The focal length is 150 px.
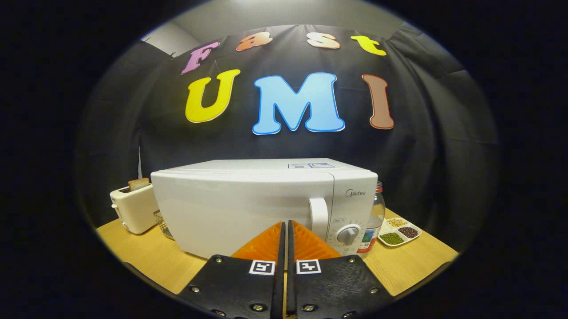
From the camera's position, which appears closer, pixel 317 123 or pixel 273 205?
pixel 273 205

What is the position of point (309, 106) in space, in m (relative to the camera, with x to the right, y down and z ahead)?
(0.079, -0.254, 0.504)

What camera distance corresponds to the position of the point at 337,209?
7.12 inches

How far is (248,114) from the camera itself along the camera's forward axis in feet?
1.748

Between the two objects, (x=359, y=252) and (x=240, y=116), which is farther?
(x=240, y=116)

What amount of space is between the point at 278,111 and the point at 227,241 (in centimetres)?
50.3

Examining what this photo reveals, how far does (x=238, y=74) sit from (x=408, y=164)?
91.7cm

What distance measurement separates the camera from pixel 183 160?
57.6 cm

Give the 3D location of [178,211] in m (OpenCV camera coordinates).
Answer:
(-0.188, 0.090, 0.184)

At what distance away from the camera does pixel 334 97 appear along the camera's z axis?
492 millimetres

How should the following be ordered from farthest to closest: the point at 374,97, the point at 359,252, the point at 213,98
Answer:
the point at 213,98
the point at 374,97
the point at 359,252

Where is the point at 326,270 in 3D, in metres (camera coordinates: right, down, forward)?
(0.022, 0.070, 0.060)

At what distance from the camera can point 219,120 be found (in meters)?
0.542

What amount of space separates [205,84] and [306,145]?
0.619 meters

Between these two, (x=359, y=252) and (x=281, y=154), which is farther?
(x=281, y=154)

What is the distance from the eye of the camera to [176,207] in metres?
0.182

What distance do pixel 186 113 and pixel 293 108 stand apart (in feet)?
1.735

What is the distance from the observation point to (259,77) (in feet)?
1.697

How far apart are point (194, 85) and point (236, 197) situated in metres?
0.781

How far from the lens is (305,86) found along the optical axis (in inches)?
19.60

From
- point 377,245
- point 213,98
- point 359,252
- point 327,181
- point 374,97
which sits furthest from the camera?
point 213,98

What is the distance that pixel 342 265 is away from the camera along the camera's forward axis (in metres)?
0.062

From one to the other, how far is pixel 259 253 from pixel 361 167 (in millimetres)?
542
